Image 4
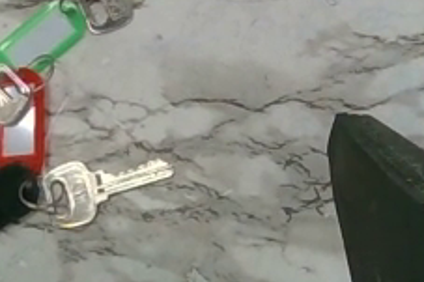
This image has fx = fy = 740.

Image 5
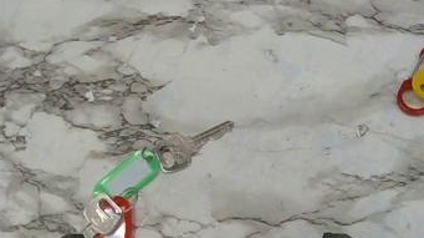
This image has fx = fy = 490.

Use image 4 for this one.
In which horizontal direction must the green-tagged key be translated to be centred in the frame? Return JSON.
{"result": "right"}
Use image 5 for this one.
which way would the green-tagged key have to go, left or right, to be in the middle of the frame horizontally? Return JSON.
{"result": "right"}
